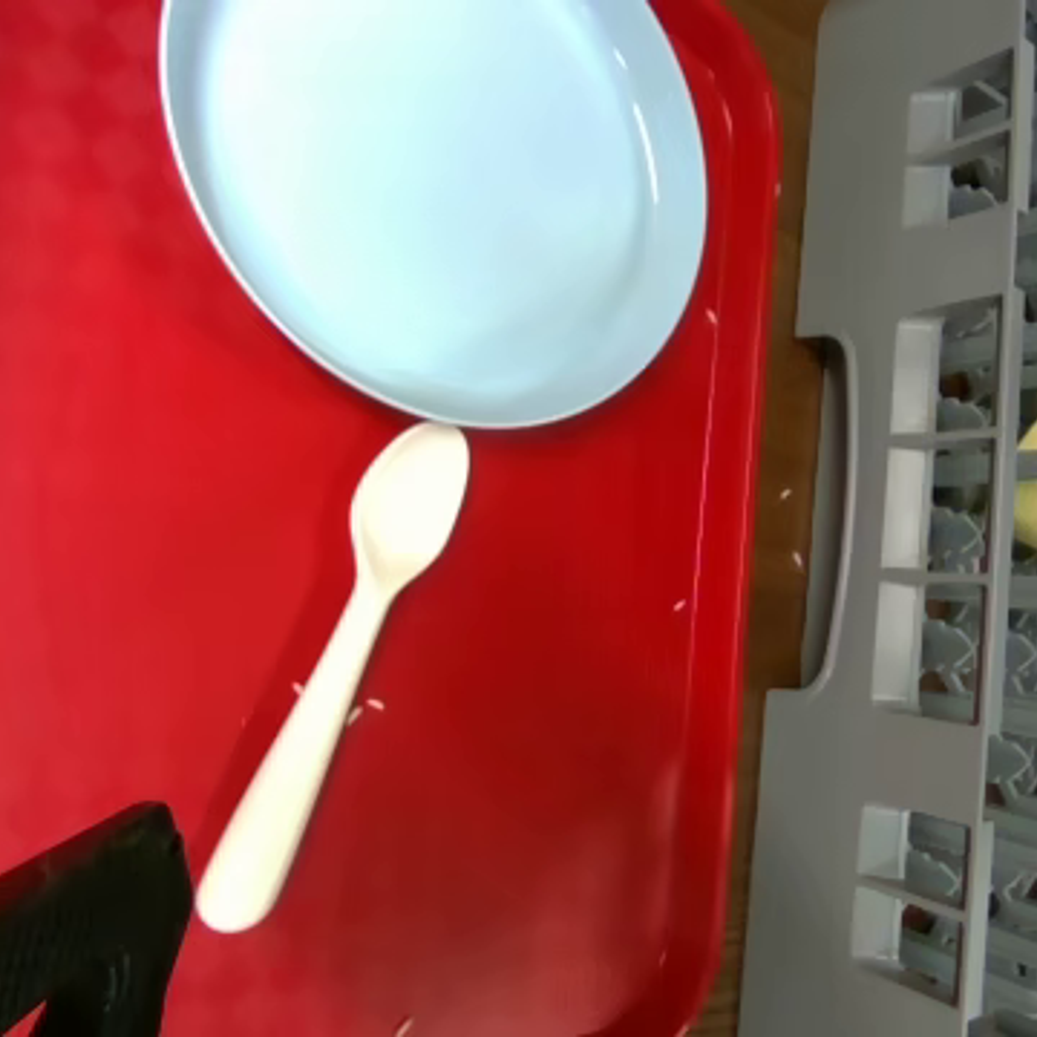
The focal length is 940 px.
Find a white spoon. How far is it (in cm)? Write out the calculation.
Location: (410, 491)
Edges: (208, 925), (443, 428)
Span in pixels = √((443 − 208)² + (925 − 428)²) = 550 px
Real span ≈ 15.8 cm
Depth = focal length × real span / span in pixels = 940 × 15.8 / 550 = 27.0 cm
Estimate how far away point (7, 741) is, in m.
0.236
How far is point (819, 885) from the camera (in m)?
0.362
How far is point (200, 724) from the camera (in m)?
0.263
